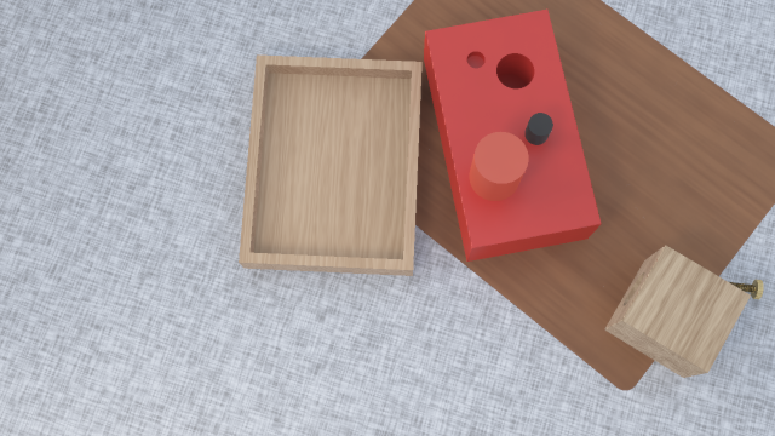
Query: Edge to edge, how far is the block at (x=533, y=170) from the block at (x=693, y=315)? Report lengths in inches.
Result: 1.7 inches
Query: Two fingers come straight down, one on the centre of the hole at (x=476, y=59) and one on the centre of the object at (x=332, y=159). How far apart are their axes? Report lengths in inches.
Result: 4.9 inches
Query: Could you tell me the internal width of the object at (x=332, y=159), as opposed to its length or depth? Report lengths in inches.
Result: 4.3 inches
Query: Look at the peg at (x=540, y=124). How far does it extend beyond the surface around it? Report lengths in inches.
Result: 0.8 inches
